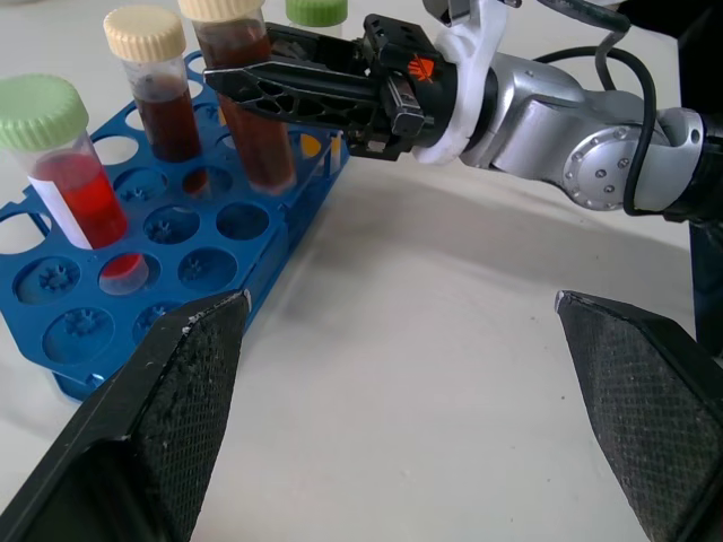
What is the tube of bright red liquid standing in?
It is standing in a blue rack with round holes.
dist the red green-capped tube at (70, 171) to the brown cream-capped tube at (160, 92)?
about 6.5 centimeters
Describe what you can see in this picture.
Another robot arm's black gripper is at a tube of brown liquid in a blue rack of capped tubes on a white table, with your own gripper's dark fingers in the foreground.
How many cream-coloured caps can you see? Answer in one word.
Two
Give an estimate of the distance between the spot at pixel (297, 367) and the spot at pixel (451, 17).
about 19.2 centimeters
